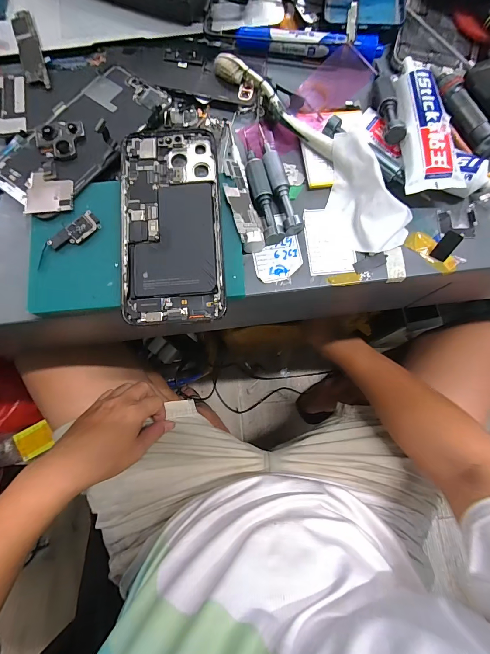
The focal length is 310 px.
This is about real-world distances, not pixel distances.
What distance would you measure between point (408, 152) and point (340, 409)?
1.286 ft

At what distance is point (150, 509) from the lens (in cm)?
41.1

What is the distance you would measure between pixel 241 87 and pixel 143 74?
0.090 m

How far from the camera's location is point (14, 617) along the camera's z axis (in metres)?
0.774

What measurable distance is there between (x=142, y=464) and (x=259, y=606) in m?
0.231

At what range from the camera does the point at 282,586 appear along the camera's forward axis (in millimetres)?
271

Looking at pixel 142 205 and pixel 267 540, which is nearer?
pixel 142 205

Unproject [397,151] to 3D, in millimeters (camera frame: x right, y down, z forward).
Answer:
(134, -155, 277)

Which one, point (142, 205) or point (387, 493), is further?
point (387, 493)

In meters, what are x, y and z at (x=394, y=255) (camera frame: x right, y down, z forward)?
(0.125, -0.060, 0.264)

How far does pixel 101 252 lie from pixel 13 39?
0.787 ft

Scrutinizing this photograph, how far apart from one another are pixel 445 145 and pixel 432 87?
59 millimetres

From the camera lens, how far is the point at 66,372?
448 millimetres

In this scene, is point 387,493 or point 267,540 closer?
point 267,540

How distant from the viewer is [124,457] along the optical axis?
1.180 ft

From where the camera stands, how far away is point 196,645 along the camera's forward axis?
21.5 centimetres

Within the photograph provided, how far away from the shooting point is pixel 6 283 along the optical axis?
0.847ft

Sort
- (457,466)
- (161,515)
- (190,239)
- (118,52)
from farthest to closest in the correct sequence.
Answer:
(161,515) > (457,466) > (118,52) > (190,239)

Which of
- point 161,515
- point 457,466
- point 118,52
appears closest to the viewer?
point 118,52

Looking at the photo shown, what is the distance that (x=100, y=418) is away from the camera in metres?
0.363

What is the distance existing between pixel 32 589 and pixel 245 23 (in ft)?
4.010

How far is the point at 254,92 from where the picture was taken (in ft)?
0.946

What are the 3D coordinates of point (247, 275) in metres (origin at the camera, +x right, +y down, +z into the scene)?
(0.002, -0.043, 0.259)
